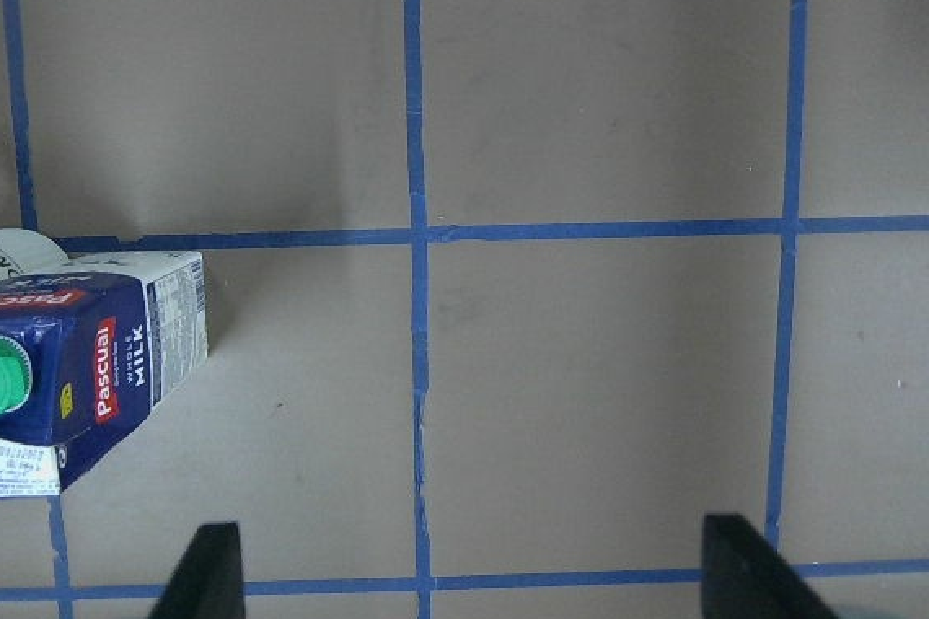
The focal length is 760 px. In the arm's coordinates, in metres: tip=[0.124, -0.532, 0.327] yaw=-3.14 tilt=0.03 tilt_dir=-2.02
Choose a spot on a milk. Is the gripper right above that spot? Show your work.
Milk: pixel (51, 377)
Spot straight below the gripper: (424, 310)
Error right in the image ≈ -0.149 m
Error up in the image ≈ 0.005 m (measured parallel to the ground, though from here the point appears below the landing spot)
Image right, in the arm's axes = (cos(yaw), sin(yaw)) = (cos(-3.14), sin(-3.14)) = (-1.000, -0.002)
Image up, in the arm's axes = (-sin(yaw), cos(yaw)) = (0.002, -1.000)
Move = error right · image right + error up · image up = -0.149 · (-1.000, -0.002) + 0.005 · (0.002, -1.000) = (0.149, -0.005) m
New position = tip + move = (0.124, -0.532) + (0.149, -0.005) = (0.273, -0.537) m
Distance to move = √(0.149² + (-0.005)²) = 0.149 m
Lined up (within 0.02 m)? 0.149 ≥ 0.02, so no
